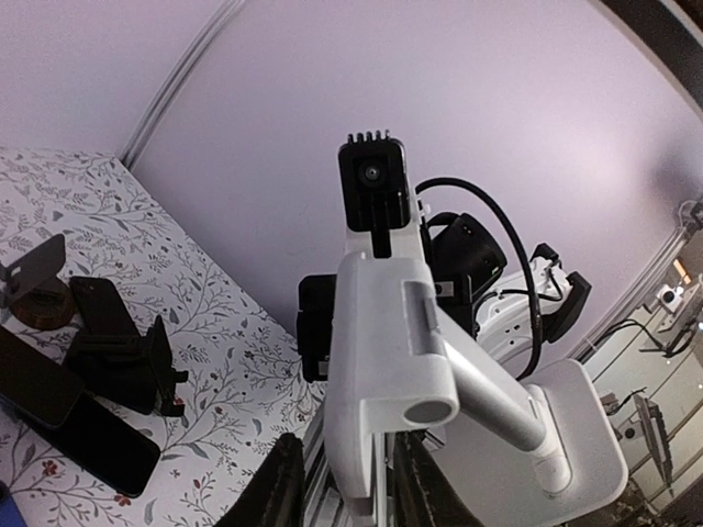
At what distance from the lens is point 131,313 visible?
44.8 centimetres

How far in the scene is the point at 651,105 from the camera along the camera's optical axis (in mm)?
540

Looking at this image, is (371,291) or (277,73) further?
(277,73)

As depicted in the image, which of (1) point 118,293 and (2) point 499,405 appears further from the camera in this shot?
(1) point 118,293

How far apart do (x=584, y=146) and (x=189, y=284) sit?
0.763 metres

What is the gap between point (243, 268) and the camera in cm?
75.7

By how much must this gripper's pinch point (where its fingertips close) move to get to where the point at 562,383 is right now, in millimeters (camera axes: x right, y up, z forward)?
(84, 2, 32)

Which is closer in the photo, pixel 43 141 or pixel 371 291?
pixel 371 291

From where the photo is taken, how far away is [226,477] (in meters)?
0.357

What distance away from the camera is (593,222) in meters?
0.606

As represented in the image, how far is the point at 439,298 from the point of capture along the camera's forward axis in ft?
0.698

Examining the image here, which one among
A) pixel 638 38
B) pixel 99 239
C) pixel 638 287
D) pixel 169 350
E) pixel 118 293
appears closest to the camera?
pixel 169 350

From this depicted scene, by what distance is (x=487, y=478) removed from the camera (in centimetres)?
11.7

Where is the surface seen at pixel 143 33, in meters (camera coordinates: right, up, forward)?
(-0.395, 0.435, 0.560)

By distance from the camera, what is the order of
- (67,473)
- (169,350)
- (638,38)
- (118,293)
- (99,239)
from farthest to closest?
1. (638,38)
2. (99,239)
3. (118,293)
4. (169,350)
5. (67,473)

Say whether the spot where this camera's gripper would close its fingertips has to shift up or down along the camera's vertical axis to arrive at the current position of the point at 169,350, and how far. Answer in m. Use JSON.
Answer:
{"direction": "down", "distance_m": 0.054}

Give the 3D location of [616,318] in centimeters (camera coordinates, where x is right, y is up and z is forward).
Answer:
(53.2, -12.0, 60.5)

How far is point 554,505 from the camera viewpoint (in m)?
0.094

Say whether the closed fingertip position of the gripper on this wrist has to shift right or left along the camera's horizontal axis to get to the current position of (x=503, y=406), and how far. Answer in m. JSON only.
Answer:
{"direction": "right", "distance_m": 0.039}

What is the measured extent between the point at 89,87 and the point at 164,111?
213 mm

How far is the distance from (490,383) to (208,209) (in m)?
0.764

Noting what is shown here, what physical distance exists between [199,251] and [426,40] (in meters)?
0.607

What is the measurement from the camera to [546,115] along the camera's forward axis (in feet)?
1.964

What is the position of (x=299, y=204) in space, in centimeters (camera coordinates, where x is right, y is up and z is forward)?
(-9.4, 10.4, 71.6)

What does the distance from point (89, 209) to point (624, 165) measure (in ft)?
3.235

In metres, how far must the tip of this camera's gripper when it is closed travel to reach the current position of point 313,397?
0.535

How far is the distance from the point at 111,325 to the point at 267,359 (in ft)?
0.885
